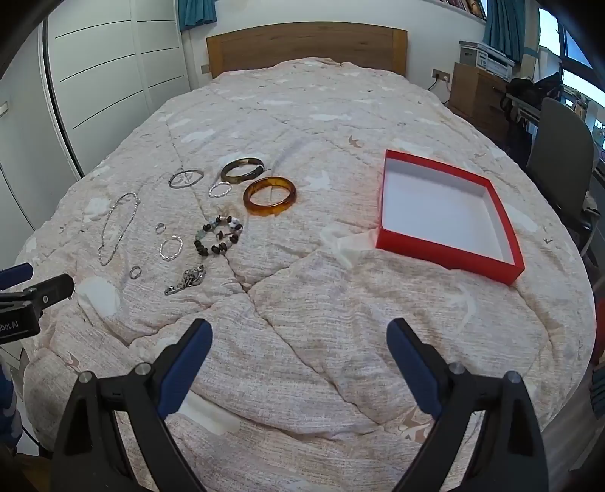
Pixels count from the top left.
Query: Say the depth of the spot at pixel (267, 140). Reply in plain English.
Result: The picture puts the spot at pixel (267, 140) at a depth of 18.1 in.
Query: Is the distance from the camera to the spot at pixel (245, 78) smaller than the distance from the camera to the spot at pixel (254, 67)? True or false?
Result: true
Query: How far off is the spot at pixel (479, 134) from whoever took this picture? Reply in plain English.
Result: Judging by eye, the spot at pixel (479, 134) is 20.5 in from the camera.
